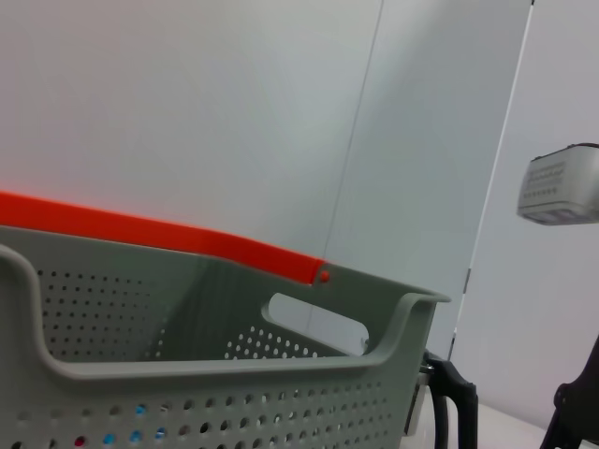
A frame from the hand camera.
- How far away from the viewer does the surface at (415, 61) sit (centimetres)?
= 72.8
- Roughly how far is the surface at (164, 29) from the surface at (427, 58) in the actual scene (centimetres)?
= 40.0
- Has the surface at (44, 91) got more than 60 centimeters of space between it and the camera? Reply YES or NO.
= NO
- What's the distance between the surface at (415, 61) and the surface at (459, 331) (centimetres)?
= 46.2
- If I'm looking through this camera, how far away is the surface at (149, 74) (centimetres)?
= 46.5
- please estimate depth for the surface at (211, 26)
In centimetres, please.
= 50.0
